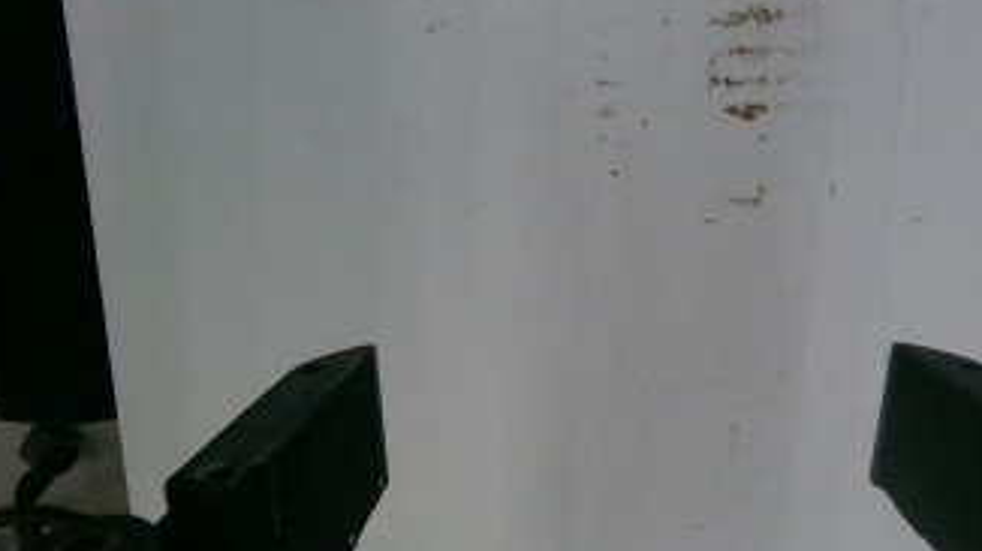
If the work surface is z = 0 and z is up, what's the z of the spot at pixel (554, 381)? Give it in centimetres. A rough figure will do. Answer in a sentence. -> Its height is 0cm.
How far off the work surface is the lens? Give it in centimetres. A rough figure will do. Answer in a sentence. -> The camera is at 25cm.
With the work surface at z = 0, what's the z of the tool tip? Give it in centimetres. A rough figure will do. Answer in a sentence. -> I'd estimate 14cm.
